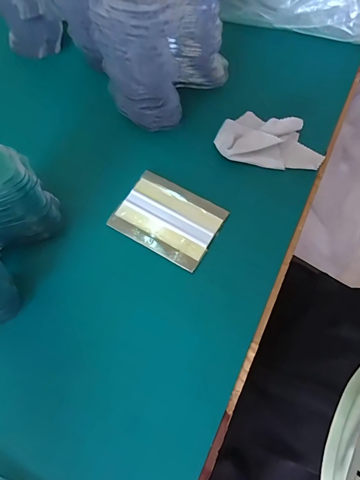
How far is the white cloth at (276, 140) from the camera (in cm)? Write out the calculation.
Endpoints: (213, 143), (324, 156)
Real span: about 12.4 cm
Span in the image = sqrt((324 - 213)^2 + (156 - 143)^2) = 112 px
Focal length: about 320 px
Distance from the camera = focal length * real span / span in the image = 320 * 12.4 / 112 = 35.4 cm
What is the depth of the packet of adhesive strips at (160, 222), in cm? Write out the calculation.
Endpoints: (126, 196), (210, 244)
Real span: about 9.9 cm
Span in the image = sqrt((210 - 126)^2 + (244 - 196)^2) = 97 px
Distance from the camera = focal length * real span / span in the image = 320 * 9.9 / 97 = 32.7 cm
